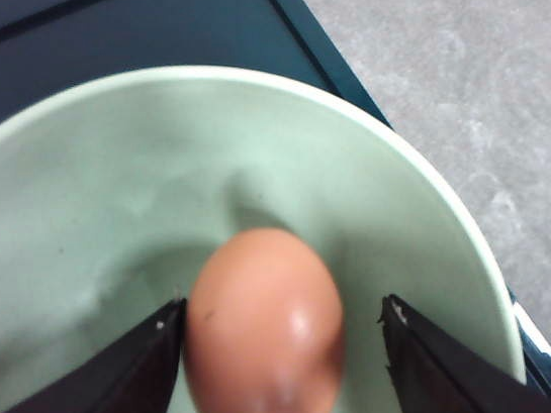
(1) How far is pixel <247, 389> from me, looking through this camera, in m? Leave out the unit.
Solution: 0.104
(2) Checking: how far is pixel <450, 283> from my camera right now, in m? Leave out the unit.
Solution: 0.111
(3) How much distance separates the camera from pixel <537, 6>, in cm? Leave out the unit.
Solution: 20.9
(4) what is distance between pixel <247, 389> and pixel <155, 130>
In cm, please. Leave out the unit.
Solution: 6.7
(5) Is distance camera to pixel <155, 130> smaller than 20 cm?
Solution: yes
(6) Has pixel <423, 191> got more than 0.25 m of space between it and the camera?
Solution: no
